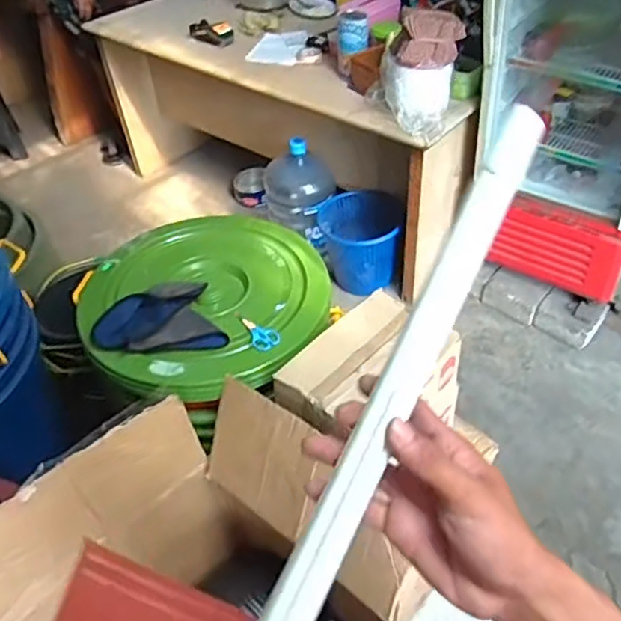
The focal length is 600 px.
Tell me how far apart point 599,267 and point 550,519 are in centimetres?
75.6

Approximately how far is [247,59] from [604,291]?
1.405 metres

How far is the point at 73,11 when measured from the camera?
2472mm

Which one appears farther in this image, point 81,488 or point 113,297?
point 113,297

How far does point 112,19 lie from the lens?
2265 millimetres

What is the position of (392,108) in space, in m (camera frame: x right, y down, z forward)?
(0.226, -0.559, 1.612)

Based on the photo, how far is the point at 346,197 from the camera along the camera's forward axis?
2.189 metres

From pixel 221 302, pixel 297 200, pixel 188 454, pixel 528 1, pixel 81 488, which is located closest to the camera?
pixel 81 488

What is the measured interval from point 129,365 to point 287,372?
283 mm

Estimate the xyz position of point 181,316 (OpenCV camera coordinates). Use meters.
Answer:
(-0.241, 0.007, 1.197)

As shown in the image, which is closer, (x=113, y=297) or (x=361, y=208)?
(x=113, y=297)

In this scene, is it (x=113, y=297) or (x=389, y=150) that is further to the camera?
(x=389, y=150)

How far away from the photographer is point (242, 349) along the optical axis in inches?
46.67

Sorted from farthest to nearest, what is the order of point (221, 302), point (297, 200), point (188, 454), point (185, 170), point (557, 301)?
1. point (185, 170)
2. point (297, 200)
3. point (557, 301)
4. point (221, 302)
5. point (188, 454)

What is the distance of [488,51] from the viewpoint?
5.261 ft

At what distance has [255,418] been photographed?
3.485 ft

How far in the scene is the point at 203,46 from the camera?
82.03 inches

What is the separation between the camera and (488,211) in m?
0.412

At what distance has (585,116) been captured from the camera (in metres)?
1.670

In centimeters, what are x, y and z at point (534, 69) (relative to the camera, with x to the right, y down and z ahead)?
(63.3, -68.3, 159.5)

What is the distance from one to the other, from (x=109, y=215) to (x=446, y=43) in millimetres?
1528

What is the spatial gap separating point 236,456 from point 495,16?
49.47 inches

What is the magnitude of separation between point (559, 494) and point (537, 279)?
0.705m
